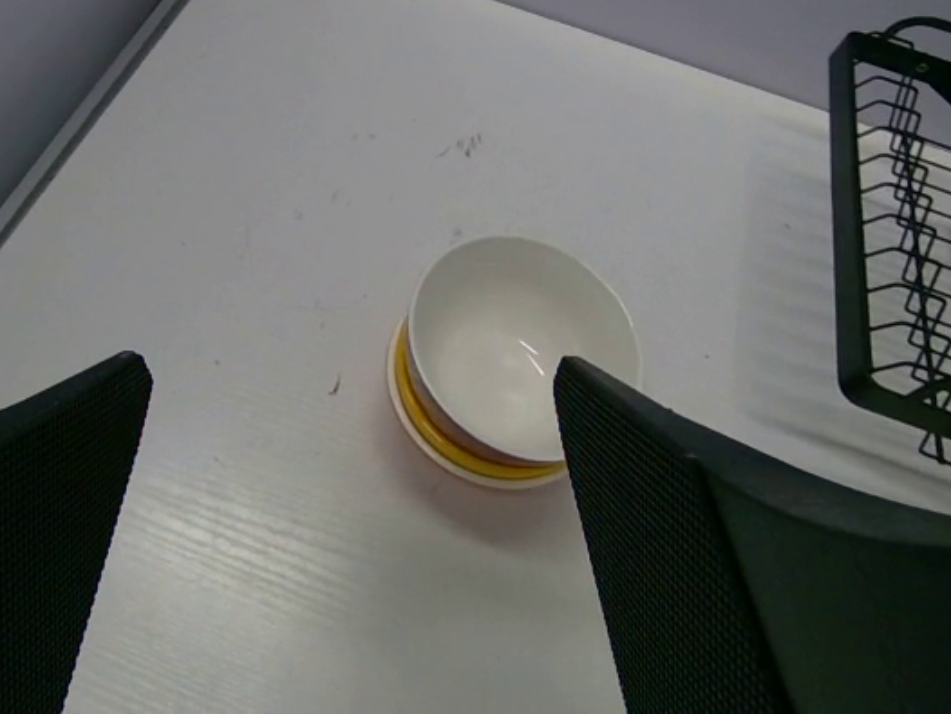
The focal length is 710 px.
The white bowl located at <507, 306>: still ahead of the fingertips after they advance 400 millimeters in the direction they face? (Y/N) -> N.
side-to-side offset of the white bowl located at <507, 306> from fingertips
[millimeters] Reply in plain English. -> The side offset from the fingertips to the white bowl located at <507, 306> works out to 72 millimeters right.
